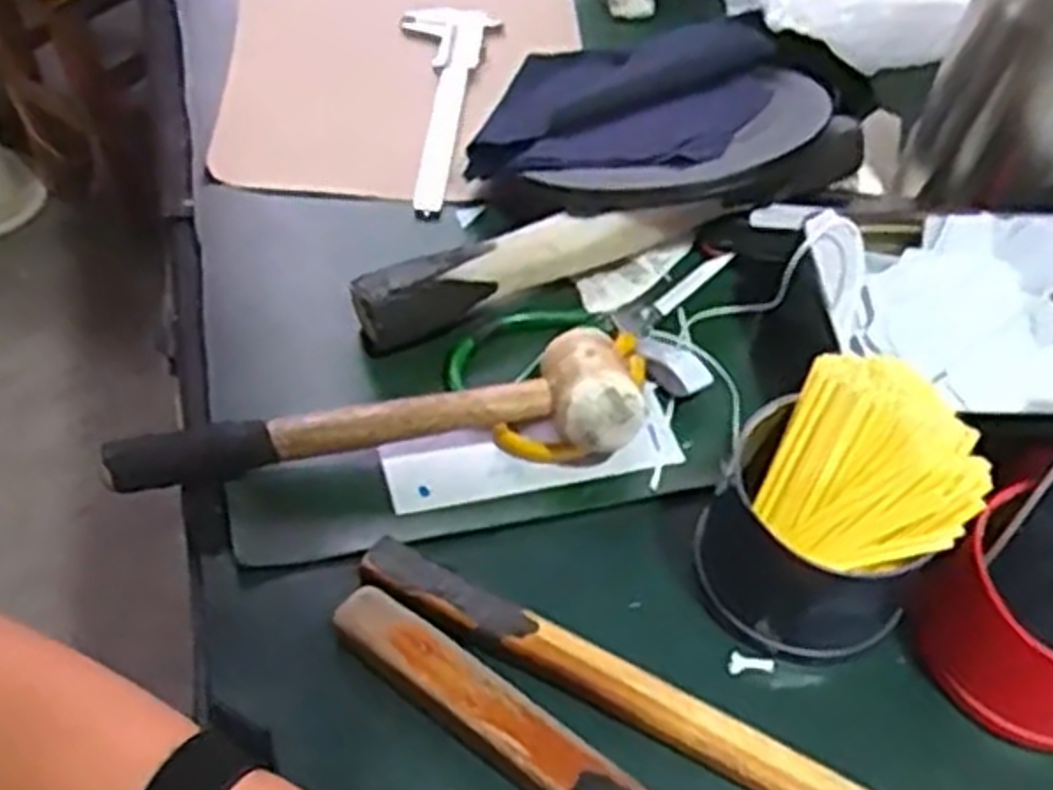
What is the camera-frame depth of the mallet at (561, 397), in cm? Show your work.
Edge pixels: (115, 492), (642, 359)
Actual span parallel to the image plane ≈ 26.6 cm
Span in pixels = √((642 - 115)² + (492 - 359)²) = 544 px
Focal length ≈ 1100 px
Depth = focal length × actual span / span in pixels = 1100 × 26.6 / 544 = 53.8 cm
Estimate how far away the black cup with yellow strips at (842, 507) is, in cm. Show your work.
Edge pixels: (930, 383), (736, 635)
Actual span parallel to the image plane ≈ 14.5 cm
Span in pixels = √((930 - 736)² + (635 - 383)²) = 318 px
Depth = focal length × actual span / span in pixels = 1100 × 14.5 / 318 = 50.2 cm
